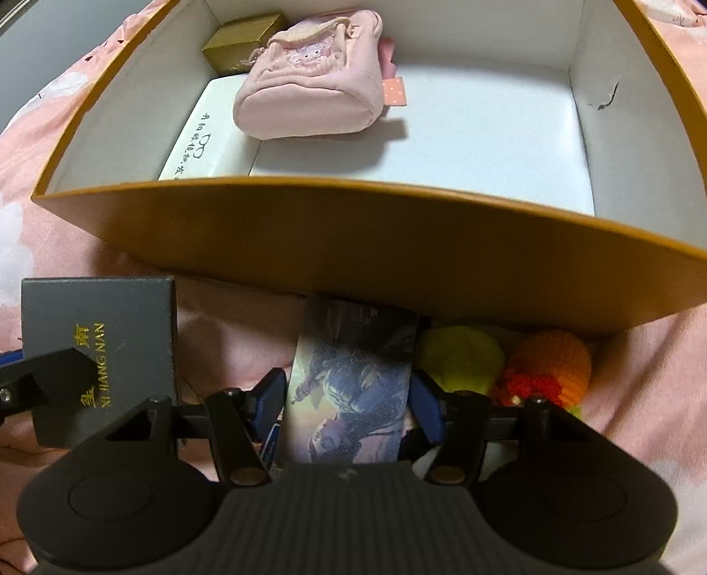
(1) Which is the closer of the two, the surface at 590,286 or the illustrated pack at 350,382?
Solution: The surface at 590,286.
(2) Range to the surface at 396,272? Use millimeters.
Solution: It's 112mm away.
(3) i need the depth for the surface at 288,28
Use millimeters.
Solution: It's roughly 209mm from the lens.
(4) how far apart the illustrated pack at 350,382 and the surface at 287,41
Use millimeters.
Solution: About 214mm, straight-line.
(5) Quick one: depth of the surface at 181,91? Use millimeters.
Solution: Somewhere near 205mm.
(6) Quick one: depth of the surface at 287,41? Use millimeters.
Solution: Somewhere near 180mm.
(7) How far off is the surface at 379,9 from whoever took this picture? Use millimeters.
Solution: The depth is 189mm.
